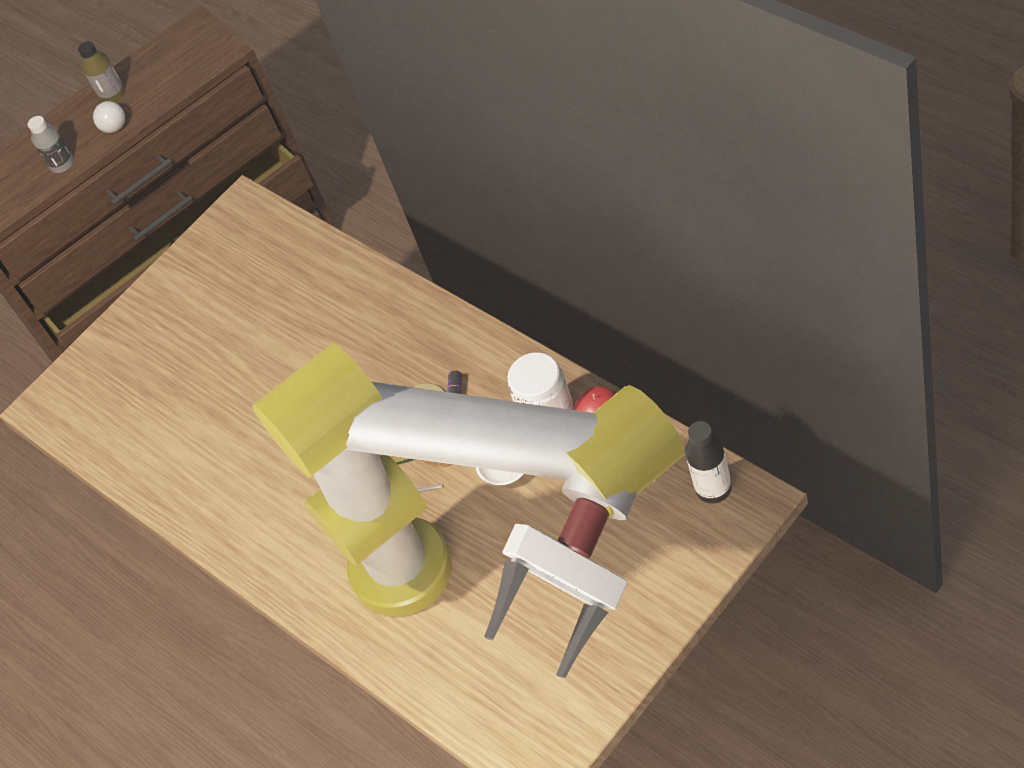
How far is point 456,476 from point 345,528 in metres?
0.309

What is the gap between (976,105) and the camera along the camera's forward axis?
3.622m

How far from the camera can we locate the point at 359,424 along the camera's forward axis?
2.053 meters

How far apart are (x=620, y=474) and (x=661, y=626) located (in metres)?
0.345

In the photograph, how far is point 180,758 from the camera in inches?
125.57

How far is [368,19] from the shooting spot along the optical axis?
9.350 ft

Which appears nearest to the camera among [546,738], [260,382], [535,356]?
[546,738]

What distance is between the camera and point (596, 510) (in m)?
2.093

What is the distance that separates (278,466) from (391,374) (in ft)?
0.702

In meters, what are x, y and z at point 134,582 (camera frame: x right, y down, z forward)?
(-0.713, 0.375, 3.420)

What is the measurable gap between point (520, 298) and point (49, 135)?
2.919 ft

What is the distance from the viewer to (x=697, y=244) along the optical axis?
267.9 cm

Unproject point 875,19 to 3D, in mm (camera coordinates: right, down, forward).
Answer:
(765, -767, 3810)

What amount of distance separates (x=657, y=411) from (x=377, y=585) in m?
0.540

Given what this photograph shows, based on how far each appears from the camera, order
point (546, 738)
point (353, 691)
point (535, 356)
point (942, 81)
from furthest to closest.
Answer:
point (942, 81)
point (353, 691)
point (535, 356)
point (546, 738)

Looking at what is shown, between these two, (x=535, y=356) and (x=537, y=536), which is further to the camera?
(x=535, y=356)

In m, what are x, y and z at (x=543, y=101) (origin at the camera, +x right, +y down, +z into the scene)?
(0.046, -0.416, 2.664)

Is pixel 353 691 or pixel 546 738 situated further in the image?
pixel 353 691

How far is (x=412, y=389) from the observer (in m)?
2.086

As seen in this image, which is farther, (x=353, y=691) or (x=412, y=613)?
(x=353, y=691)

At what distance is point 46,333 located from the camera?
11.290 ft

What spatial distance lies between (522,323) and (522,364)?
0.918 metres

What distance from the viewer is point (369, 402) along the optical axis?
2053 mm
